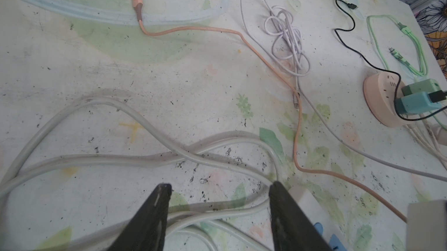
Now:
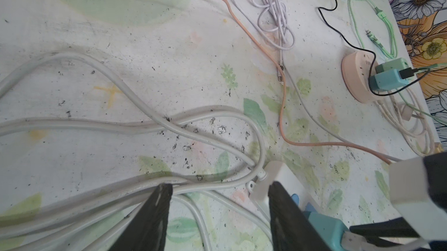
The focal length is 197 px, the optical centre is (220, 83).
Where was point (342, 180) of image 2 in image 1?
[370, 215]
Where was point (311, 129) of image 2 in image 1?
[332, 158]
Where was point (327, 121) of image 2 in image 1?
[350, 148]
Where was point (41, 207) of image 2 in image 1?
[71, 240]
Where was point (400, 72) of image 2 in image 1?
[430, 95]
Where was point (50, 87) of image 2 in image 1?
[82, 126]
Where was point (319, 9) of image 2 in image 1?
[336, 31]
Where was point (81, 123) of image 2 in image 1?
[107, 158]
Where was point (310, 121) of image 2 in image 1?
[330, 149]
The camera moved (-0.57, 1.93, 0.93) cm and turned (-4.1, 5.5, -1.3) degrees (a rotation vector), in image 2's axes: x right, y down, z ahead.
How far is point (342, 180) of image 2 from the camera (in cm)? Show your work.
Same point in image 1: (370, 215)
Lens distortion: small, but non-square pixels can throw off triangulation
Depth ≈ 31.1 cm
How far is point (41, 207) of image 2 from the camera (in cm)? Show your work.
Same point in image 1: (71, 240)
Lens distortion: small, but non-square pixels can throw off triangulation
Depth ≈ 15.0 cm
